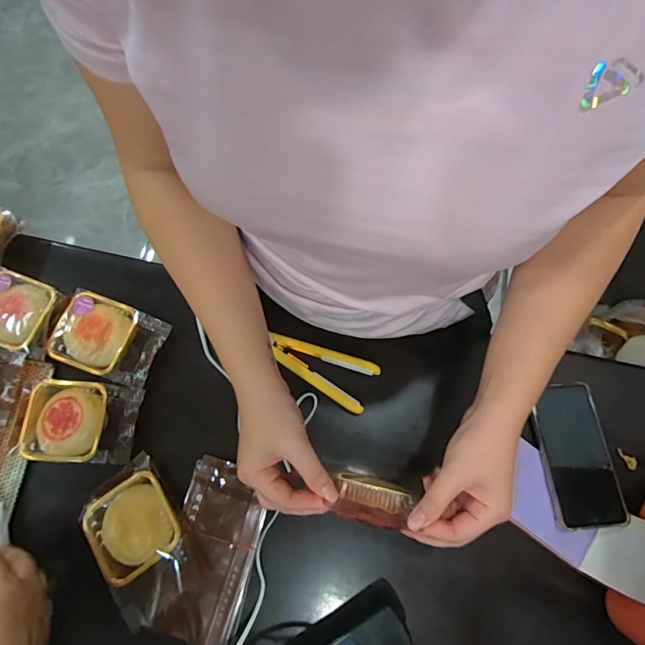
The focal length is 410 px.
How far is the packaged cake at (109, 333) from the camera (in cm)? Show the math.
Endpoints: (58, 318), (154, 357)
True span ≈ 12.7 cm
Span in the image = √((154 − 58)² + (357 − 318)²) = 104 px
Distance from the camera = focal length × true span / span in the image = 410 × 12.7 / 104 = 50.1 cm
